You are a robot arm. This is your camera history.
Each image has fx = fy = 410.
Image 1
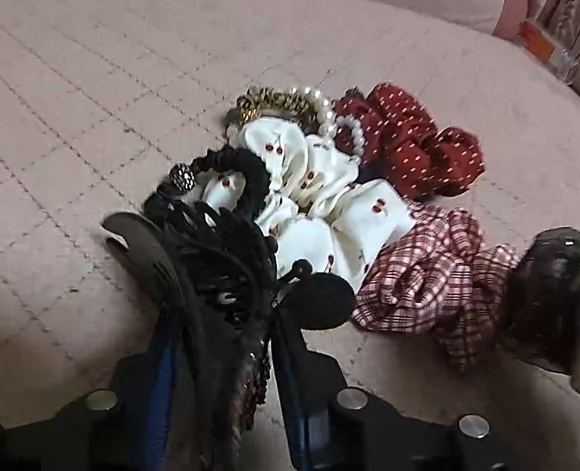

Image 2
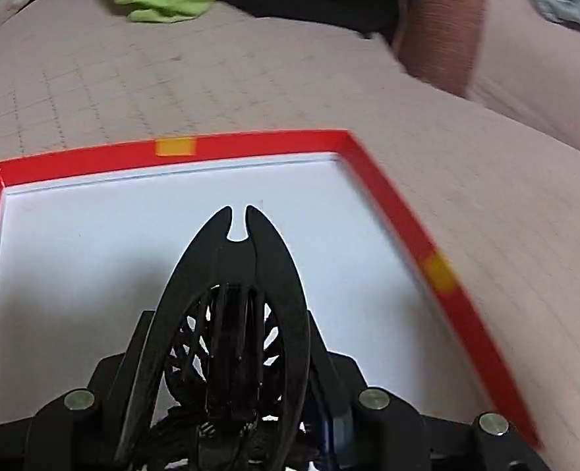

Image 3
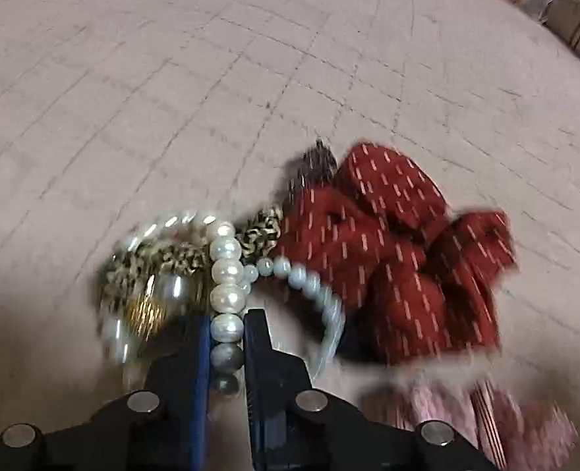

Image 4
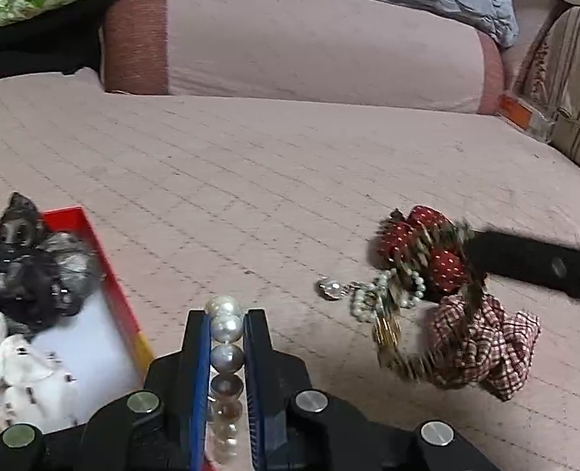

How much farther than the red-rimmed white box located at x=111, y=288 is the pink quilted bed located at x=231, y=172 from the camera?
16.9 centimeters.
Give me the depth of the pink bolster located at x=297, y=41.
57.7 centimeters.
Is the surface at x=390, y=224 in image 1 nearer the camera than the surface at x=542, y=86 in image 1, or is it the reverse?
The surface at x=390, y=224 in image 1.
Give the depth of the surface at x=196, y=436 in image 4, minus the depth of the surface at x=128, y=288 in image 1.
-7.1 centimeters.
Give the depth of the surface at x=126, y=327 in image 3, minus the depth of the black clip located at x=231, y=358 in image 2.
2.5 centimeters.
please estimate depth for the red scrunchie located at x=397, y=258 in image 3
13.4 centimeters.
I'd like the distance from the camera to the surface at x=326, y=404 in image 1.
8.1 centimeters.
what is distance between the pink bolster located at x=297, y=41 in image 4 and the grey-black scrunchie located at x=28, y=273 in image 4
53.7 centimeters.
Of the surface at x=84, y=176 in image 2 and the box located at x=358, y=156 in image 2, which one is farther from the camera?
The box located at x=358, y=156 in image 2.
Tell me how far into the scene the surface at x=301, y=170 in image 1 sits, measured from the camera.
17.6 centimeters.
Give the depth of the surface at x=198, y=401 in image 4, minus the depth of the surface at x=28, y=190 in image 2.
-15.2 centimeters.
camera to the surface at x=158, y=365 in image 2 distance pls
8.5 centimeters.
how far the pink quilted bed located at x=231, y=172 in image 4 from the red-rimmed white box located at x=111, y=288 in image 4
19.7 centimeters.
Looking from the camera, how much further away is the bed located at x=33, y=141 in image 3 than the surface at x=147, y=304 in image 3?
3.9 centimeters.
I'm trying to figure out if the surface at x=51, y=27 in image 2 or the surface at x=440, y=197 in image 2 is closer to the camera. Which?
The surface at x=440, y=197 in image 2.
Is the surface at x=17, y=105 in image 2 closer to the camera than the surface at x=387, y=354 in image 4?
No.
